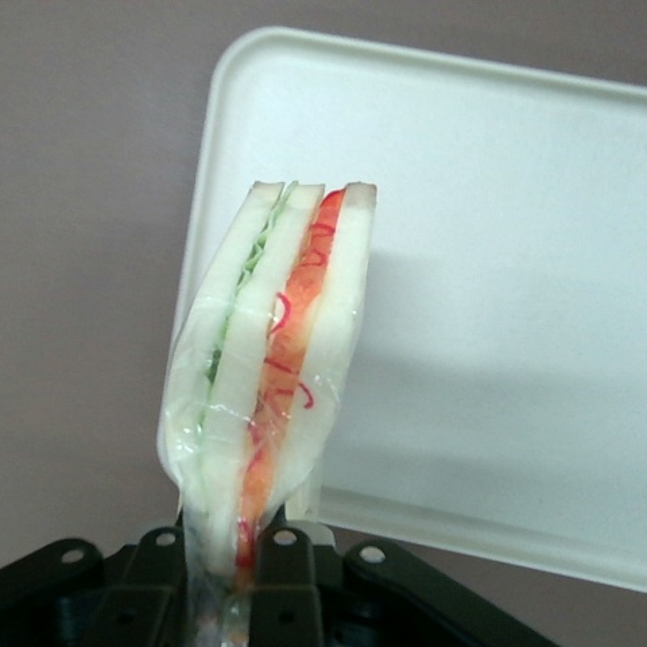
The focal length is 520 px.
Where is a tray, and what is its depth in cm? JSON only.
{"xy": [546, 337], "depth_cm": 29.5}
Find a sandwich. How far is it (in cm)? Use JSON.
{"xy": [266, 371], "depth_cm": 13.7}
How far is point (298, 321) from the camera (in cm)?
14.2
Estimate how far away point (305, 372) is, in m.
0.138
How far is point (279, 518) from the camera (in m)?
0.130
